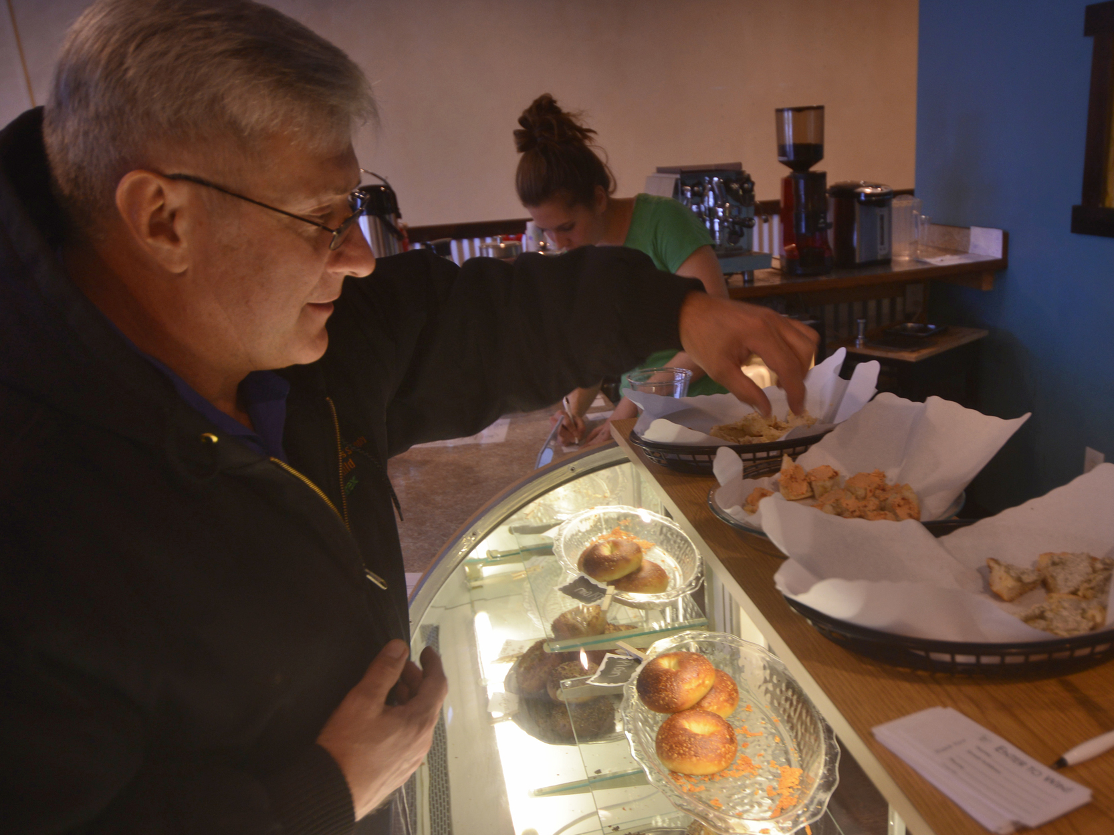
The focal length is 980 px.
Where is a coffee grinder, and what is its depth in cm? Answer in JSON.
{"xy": [804, 192], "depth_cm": 311.7}
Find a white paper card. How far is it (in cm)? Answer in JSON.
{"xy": [980, 770], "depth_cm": 60.7}
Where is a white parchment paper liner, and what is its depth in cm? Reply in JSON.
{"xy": [958, 571], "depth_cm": 78.5}
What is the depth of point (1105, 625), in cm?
67.3
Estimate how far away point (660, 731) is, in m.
1.08
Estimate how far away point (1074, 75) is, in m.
2.72
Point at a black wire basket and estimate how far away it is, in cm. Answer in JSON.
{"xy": [980, 654], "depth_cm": 66.4}
